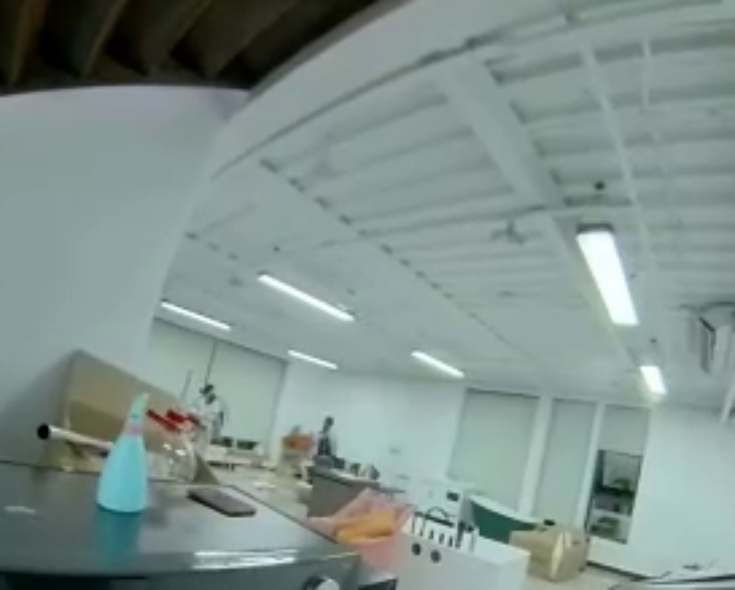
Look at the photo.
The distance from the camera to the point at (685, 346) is 3.3 metres.
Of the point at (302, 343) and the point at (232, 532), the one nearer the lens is the point at (232, 532).
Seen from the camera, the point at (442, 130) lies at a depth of 2.2 metres.
